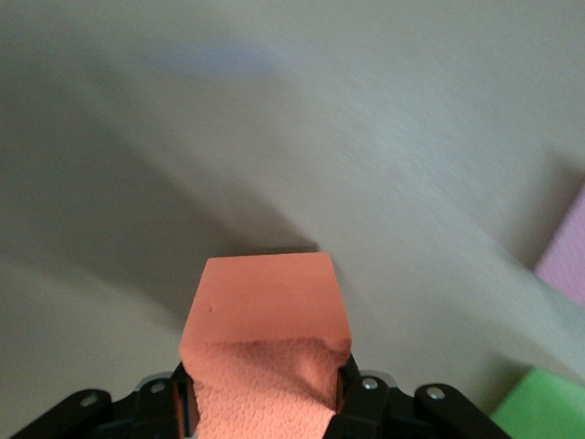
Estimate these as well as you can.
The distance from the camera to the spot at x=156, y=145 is 0.162 meters.
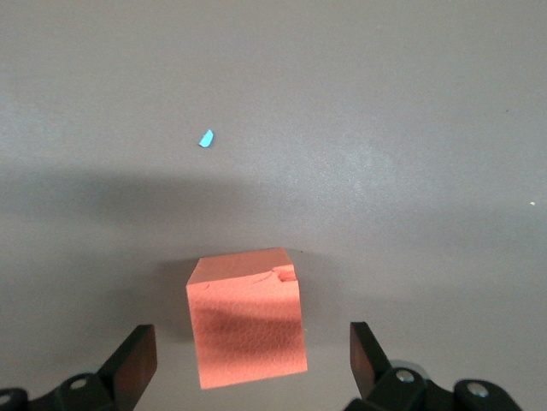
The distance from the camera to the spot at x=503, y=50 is 0.236 meters.
